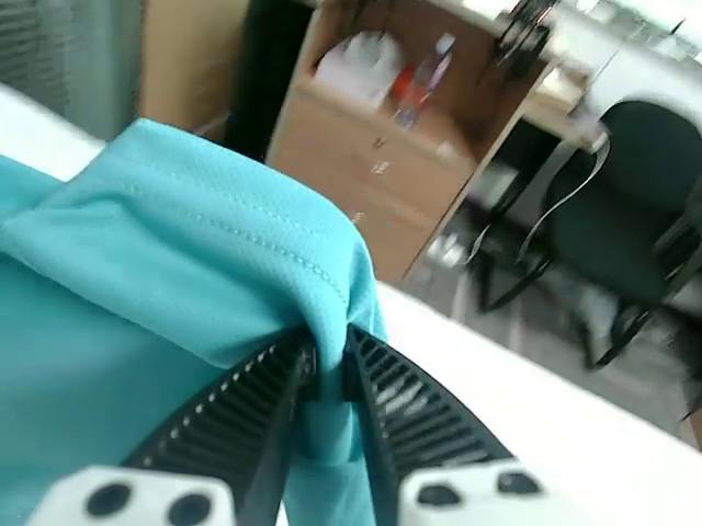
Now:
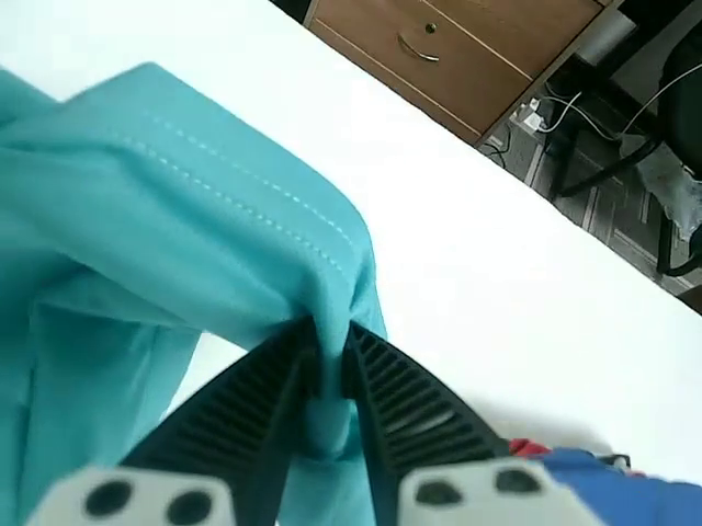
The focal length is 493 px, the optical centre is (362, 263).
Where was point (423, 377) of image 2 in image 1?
on the gripper
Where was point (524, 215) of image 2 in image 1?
[411, 319]
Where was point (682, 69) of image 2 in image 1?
[556, 200]
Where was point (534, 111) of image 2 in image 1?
[449, 249]
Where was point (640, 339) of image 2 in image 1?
[497, 389]
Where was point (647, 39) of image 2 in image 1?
[529, 180]
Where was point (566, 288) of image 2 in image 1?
[443, 361]
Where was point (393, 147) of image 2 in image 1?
hidden
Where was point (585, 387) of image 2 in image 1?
hidden
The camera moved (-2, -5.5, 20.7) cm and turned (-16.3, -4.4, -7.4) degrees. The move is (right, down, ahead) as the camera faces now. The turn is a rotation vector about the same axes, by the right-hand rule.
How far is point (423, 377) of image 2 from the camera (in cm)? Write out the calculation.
Same point in image 1: it moves with the camera, so can't triangulate
Estimated depth ≈ 10.9 cm
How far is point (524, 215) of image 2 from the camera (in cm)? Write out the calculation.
Same point in image 1: (411, 319)
Lens distortion: small
Corrected for the turn = (411, 319) rotated by (16.3, 4.4, 7.4) degrees = (452, 186)
Shift in x = 452 - 524 = -72 px
Pixels from centre = 452 - 362 = 90 px
Depth = (focal length × move right - pixels from centre × move ahead) / shift = (493 × (-2) - 90 × 20.7) / (-72) = (-986 - 1863) / (-72) = -2849 / (-72) = 39.6 cm
